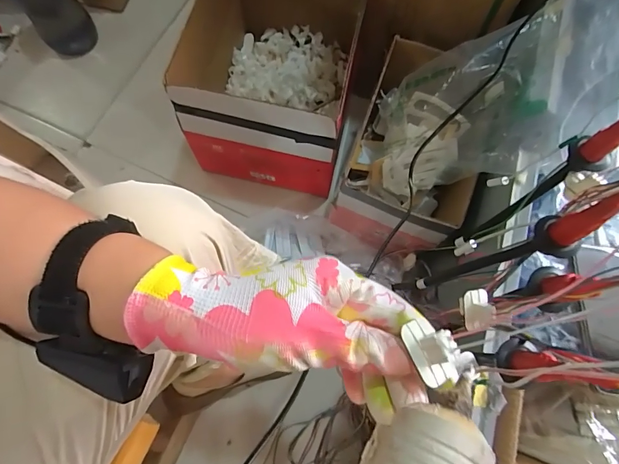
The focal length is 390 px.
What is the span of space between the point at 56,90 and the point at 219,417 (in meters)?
0.746

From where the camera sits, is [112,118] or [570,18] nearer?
[570,18]

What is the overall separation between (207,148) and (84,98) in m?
0.346

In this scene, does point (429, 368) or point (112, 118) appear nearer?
point (429, 368)

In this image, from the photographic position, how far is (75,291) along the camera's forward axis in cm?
21.2

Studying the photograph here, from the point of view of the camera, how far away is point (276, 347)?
179 millimetres

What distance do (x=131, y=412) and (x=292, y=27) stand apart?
75.5 cm

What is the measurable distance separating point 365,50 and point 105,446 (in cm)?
67.4

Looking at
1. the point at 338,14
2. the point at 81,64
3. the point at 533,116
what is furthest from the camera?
the point at 81,64

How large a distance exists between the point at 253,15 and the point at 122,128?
35.9cm

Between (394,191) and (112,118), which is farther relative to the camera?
(112,118)

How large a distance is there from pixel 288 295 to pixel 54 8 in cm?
91.7

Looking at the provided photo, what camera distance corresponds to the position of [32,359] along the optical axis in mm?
285

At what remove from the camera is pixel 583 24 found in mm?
479

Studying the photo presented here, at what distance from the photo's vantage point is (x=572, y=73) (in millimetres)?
475

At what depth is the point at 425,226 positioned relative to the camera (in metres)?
0.530

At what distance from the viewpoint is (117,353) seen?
243mm

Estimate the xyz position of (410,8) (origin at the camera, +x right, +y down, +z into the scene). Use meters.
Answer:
(0.158, -0.350, 0.609)

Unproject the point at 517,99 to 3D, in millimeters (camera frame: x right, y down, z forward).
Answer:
(255, -163, 476)

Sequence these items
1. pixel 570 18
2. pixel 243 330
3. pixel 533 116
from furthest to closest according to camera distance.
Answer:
1. pixel 570 18
2. pixel 533 116
3. pixel 243 330

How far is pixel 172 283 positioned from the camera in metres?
0.202

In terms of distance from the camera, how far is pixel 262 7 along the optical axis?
794mm

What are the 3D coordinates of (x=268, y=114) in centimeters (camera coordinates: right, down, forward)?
(-5.8, -16.6, 55.1)
